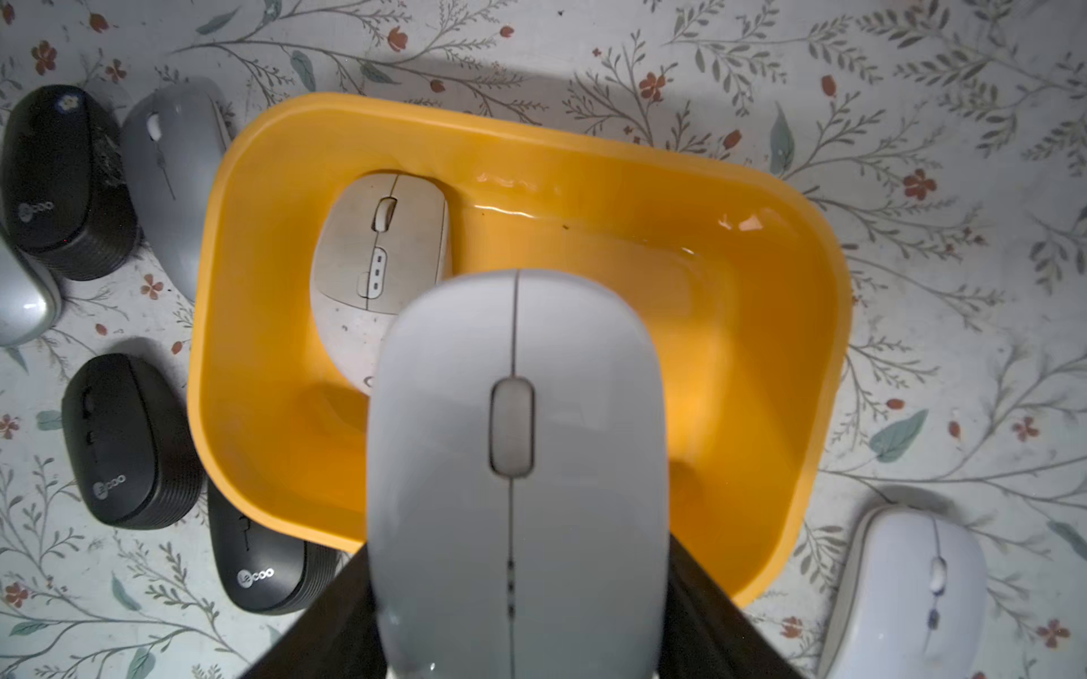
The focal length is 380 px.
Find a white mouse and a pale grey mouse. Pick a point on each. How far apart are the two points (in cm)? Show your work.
White mouse: at (382, 260), depth ≈ 17.5 cm
Pale grey mouse: at (175, 137), depth ≈ 19.8 cm
Gap in the image plane ≈ 13.3 cm
Depth gap = 19.8 - 17.5 = 2.3 cm
Total distance = sqrt(gap in the image plane^2 + depth gap^2) = sqrt(13.3^2 + 2.3^2) = 13.5 cm
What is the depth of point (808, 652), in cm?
21.5
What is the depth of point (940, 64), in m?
0.187
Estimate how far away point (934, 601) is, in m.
0.185
